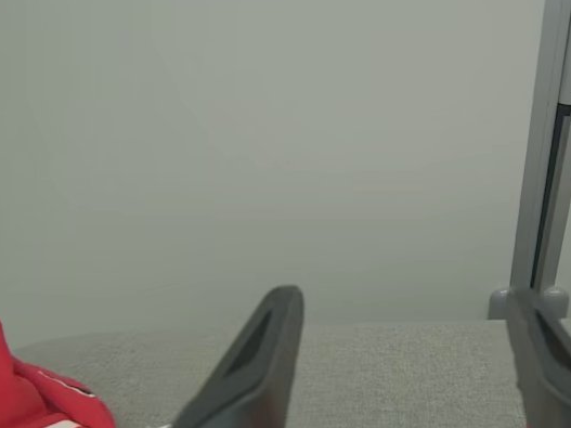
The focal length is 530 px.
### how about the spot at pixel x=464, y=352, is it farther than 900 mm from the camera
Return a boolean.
false

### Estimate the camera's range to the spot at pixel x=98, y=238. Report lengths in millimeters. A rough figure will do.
742 mm

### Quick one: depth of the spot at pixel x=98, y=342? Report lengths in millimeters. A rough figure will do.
471 mm

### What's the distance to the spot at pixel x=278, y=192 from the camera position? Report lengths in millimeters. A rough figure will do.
675 mm

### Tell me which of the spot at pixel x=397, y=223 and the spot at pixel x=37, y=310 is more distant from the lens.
the spot at pixel x=37, y=310

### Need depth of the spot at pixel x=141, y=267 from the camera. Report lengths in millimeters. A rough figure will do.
749 mm

